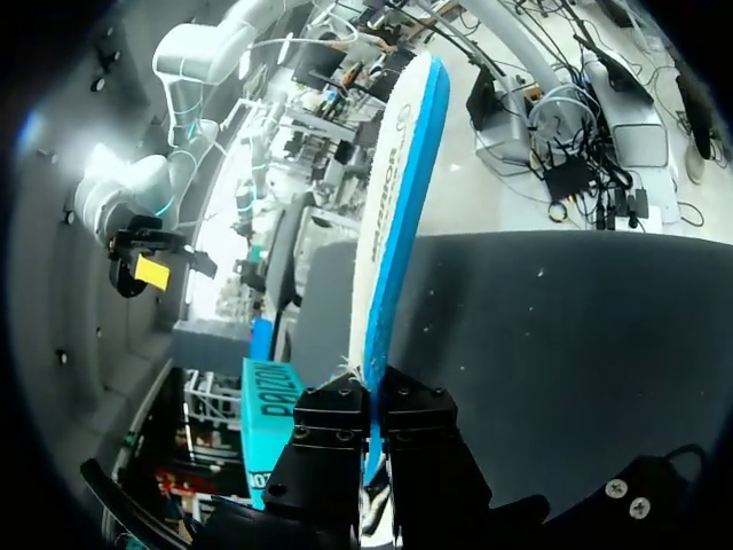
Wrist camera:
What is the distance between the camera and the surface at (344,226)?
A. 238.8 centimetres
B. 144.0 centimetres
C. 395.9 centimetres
B. 144.0 centimetres
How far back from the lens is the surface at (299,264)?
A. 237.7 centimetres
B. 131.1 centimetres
B. 131.1 centimetres
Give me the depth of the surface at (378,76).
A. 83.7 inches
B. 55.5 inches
B. 55.5 inches
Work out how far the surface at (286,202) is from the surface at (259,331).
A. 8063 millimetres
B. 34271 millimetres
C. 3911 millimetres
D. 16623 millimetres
C. 3911 millimetres
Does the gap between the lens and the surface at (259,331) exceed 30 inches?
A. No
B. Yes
B. Yes
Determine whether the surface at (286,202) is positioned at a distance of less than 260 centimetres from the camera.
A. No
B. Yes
A. No
